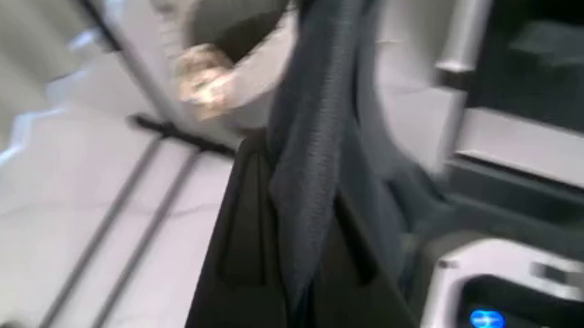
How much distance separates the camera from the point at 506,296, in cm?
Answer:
39.7 cm
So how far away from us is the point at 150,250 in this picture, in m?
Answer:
1.216 m
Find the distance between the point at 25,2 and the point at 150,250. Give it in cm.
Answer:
84.1 cm
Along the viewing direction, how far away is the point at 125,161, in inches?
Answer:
53.6 in
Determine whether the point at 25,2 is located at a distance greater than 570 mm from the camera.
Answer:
yes
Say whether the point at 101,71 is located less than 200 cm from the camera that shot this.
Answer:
yes
